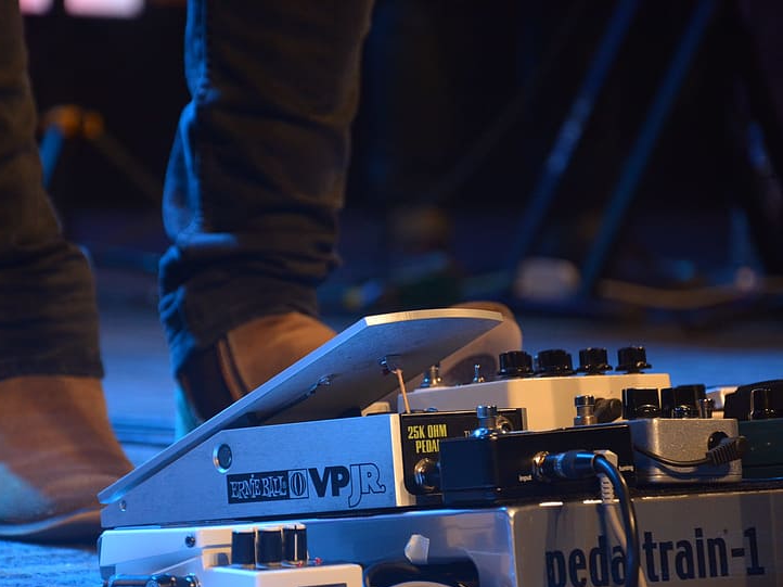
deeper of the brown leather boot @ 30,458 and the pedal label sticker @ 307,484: brown leather boot
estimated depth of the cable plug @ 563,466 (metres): 1.4
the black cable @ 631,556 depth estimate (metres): 1.4
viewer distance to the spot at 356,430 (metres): 1.5
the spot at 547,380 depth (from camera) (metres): 1.6
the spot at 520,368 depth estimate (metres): 1.6
